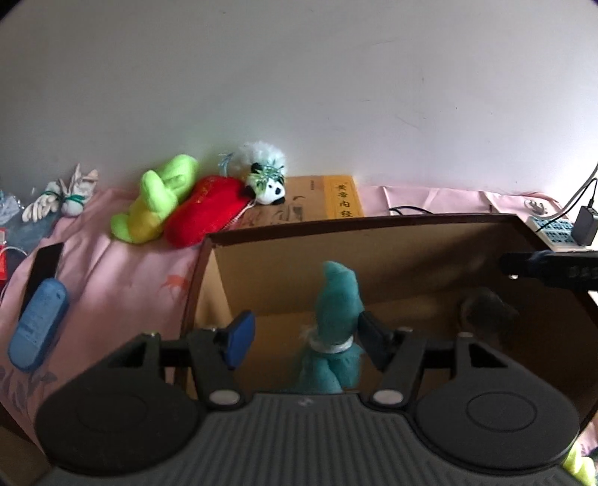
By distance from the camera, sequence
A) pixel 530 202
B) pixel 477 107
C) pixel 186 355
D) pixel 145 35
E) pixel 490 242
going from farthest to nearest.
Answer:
1. pixel 530 202
2. pixel 477 107
3. pixel 145 35
4. pixel 490 242
5. pixel 186 355

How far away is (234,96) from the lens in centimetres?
41.6

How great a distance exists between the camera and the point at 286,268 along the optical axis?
0.242 metres

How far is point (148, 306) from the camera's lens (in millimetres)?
306

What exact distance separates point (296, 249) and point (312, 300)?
68 millimetres

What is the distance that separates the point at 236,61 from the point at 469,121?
1.455 feet

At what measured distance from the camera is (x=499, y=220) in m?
0.250

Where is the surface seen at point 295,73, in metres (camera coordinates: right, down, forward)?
(-0.021, -0.289, 0.396)

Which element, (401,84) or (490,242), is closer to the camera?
(490,242)

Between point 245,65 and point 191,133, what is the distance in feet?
0.524

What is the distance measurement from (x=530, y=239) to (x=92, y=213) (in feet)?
2.371

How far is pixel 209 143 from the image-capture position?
468 millimetres

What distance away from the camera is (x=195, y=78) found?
15.27 inches

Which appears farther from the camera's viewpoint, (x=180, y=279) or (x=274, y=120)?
(x=274, y=120)

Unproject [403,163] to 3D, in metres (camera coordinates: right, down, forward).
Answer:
(0.184, -0.164, 0.498)

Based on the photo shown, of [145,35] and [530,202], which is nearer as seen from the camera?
[145,35]

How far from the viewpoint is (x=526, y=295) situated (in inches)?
9.28

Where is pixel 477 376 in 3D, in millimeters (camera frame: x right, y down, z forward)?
(47, 36, 61)

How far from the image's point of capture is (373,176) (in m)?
0.517

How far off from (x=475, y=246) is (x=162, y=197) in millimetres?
412

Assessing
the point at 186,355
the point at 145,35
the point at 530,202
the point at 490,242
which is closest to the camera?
the point at 186,355

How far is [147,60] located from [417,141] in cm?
52.7

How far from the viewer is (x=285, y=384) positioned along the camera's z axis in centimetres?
22.7
